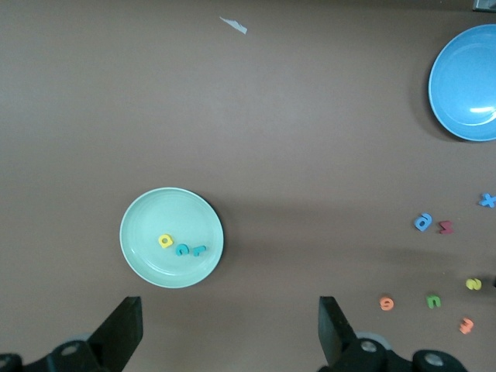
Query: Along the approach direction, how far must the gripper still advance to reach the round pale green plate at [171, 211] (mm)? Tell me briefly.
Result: Close to 419 mm.
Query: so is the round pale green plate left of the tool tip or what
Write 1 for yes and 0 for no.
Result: 1
